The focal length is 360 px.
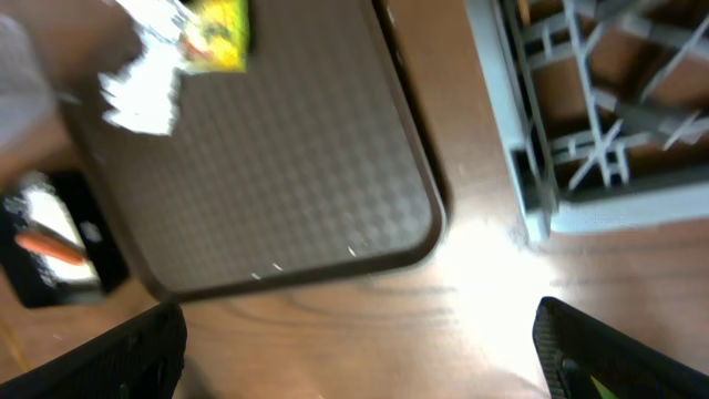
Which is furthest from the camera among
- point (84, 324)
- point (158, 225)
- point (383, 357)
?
point (84, 324)

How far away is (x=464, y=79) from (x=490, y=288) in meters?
0.16

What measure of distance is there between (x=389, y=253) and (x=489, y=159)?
11.3cm

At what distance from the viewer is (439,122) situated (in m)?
0.26

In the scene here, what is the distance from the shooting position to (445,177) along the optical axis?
0.884 ft

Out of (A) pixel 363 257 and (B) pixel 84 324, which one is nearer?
(A) pixel 363 257

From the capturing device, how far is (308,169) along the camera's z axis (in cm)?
31.7

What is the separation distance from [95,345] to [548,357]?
10.1 cm

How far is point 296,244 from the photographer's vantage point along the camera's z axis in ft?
1.15

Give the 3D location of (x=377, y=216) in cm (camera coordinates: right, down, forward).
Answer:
(2.2, 1.6, 30.3)

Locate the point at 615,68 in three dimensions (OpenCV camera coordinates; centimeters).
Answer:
(15.4, -7.5, 20.7)

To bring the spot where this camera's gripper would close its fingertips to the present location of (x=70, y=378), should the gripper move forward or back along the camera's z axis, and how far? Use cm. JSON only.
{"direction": "back", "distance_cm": 3.6}

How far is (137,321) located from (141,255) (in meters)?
0.45

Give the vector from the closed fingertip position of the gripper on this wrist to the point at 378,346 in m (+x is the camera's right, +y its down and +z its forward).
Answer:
(0.026, 0.109, 0.253)

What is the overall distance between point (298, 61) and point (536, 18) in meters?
0.17

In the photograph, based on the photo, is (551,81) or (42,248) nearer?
(551,81)

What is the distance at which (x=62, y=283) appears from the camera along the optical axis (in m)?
0.58

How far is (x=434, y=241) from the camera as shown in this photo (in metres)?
0.28

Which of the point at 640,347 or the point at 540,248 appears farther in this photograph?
the point at 540,248

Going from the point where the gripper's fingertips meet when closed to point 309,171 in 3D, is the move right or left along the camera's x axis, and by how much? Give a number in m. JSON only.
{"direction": "left", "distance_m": 0.036}

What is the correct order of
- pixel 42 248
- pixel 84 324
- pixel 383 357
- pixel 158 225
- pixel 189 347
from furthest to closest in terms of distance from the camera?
pixel 84 324 → pixel 42 248 → pixel 189 347 → pixel 158 225 → pixel 383 357

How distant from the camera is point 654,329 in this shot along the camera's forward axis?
24.3 centimetres

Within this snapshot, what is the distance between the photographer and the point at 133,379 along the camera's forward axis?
76mm

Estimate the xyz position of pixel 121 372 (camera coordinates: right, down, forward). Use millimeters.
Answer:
(-45, 35, 70)

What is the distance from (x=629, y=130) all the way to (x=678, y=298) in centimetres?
12.2

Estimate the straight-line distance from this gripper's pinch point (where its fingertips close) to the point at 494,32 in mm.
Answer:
125

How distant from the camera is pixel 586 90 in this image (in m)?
0.20
